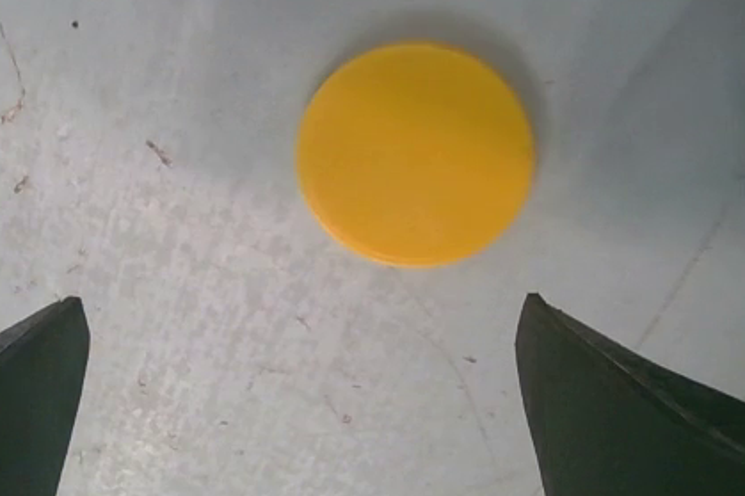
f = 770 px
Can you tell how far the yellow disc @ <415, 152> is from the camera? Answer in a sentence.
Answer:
The distance between the lens and the yellow disc @ <415, 152> is 6.4 in.
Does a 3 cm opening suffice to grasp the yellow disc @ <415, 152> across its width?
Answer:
Nope
